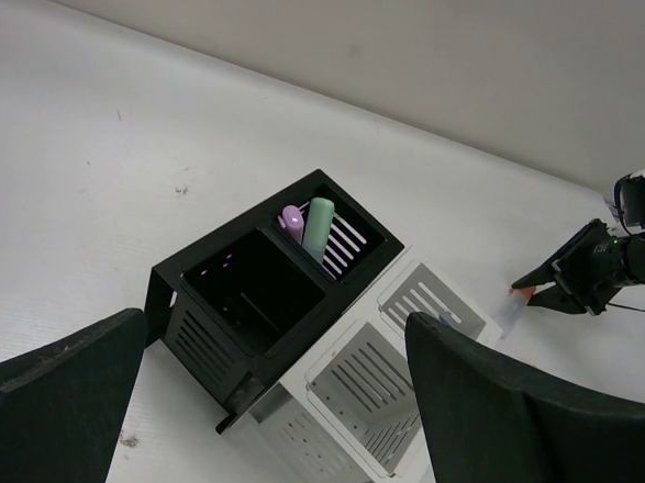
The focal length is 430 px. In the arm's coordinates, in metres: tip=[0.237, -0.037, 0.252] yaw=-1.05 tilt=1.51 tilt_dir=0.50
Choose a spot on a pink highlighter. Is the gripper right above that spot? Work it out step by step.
Pink highlighter: pixel (291, 218)
Going straight down, the gripper lands at: (174, 459)
Offset right in the image ~ 0.046 m
Offset up in the image ~ 0.153 m
Image right, in the arm's axes = (cos(yaw), sin(yaw)) = (cos(-1.05), sin(-1.05)) = (0.498, -0.867)
Image up, in the arm's axes = (-sin(yaw), cos(yaw)) = (0.867, 0.498)
Move = offset right * image right + offset up * image up = 0.046 * (0.498, -0.867) + 0.153 * (0.867, 0.498) = (0.156, 0.036) m
Target = tip + move = (0.237, -0.037) + (0.156, 0.036) = (0.393, -0.001) m
Length of the move = sqrt(0.156**2 + 0.036**2) = 0.160 m
Lined up (within 0.02 m)? 0.160 >= 0.02, so no
